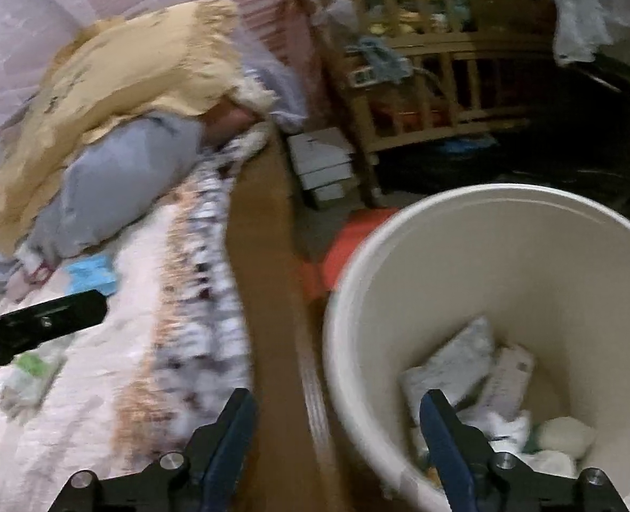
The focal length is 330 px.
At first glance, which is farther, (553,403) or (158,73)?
(158,73)

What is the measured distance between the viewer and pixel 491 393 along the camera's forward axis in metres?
0.301

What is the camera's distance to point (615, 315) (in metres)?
0.197

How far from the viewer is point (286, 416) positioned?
15.8 cm

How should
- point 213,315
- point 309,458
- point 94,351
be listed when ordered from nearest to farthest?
point 309,458 < point 213,315 < point 94,351

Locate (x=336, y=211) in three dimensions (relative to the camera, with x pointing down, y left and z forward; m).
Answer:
(-0.153, -0.071, 1.112)

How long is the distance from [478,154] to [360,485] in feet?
3.511

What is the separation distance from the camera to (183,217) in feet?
1.144

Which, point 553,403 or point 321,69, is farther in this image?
point 321,69

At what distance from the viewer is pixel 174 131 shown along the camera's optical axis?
0.405 meters

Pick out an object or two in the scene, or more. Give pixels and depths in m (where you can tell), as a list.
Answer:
- wooden crib (436, 56): 0.793 m
- green packet (33, 365)
- blue wrapper (89, 275): 0.347 m

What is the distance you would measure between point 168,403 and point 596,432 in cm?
38.0

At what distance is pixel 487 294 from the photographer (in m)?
0.311

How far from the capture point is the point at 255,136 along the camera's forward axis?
18.90 inches

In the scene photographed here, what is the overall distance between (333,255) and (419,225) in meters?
0.562

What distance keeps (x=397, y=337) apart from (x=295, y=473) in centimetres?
17.7

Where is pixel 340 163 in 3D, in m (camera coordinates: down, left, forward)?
(-0.310, -0.081, 1.064)

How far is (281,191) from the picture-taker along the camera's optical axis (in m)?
0.368
